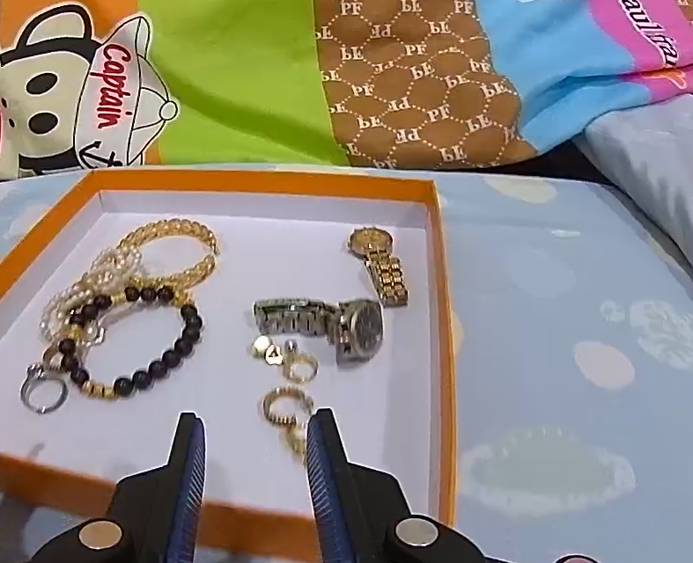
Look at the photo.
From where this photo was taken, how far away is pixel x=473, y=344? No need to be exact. 23 cm, roughly.
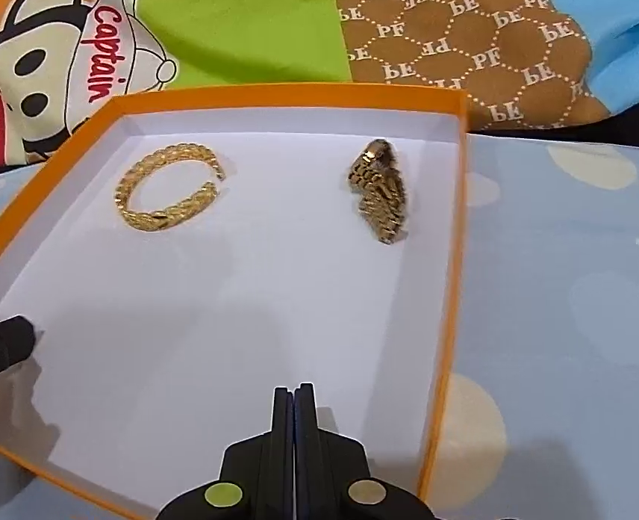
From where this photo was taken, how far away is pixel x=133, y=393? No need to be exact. 15 cm, roughly.
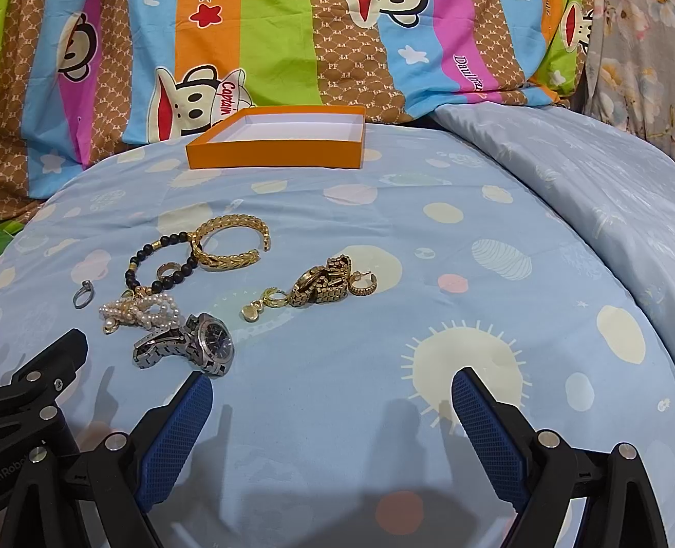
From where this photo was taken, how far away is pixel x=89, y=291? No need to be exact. 19 cm, roughly.
